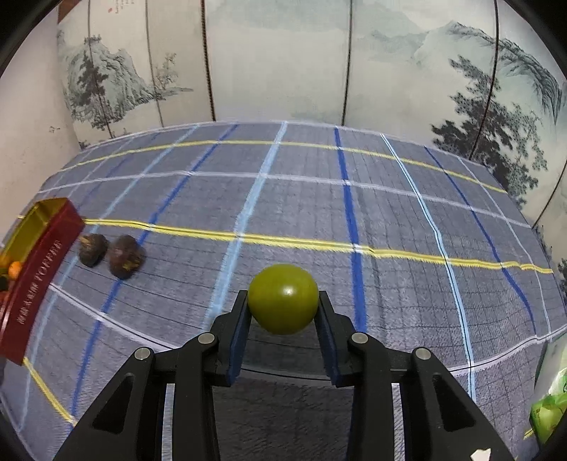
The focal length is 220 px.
Measured side to side, is the yellow-green fruit near (282, 293) larger than 2 centimeters? Write 1 for yes and 0 for no.
Answer: 1
